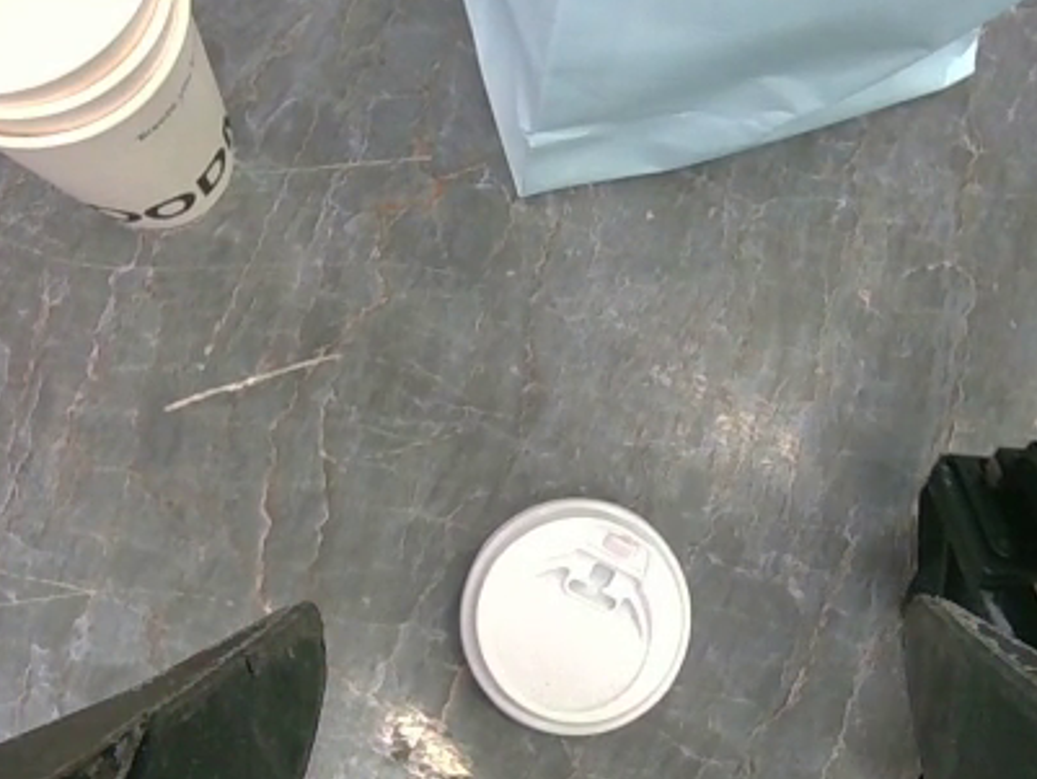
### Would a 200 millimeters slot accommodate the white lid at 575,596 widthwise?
Yes.

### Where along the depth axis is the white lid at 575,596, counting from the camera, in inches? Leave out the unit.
15.2

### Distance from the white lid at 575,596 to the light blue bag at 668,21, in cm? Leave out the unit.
20.1

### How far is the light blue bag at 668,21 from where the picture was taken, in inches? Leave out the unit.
11.2

